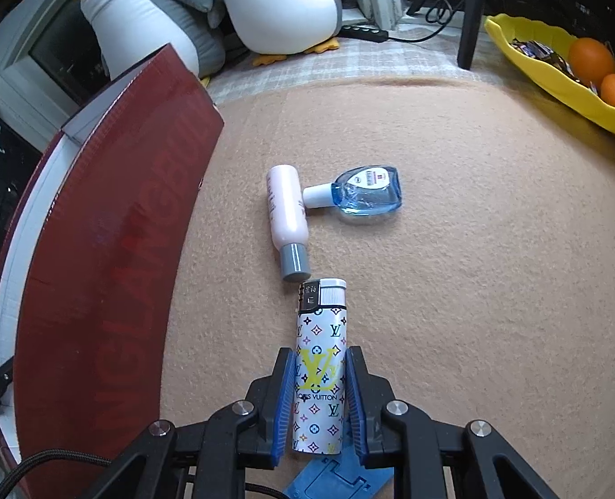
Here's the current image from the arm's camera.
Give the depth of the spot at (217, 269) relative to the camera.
The camera sees the spot at (217, 269) at a depth of 0.172 meters.
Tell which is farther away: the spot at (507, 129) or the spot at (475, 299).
Between the spot at (507, 129) and the spot at (475, 299), the object deeper in the scene is the spot at (507, 129).
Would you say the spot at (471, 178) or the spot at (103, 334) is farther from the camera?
When the spot at (471, 178) and the spot at (103, 334) are compared by camera distance, the farther is the spot at (471, 178).
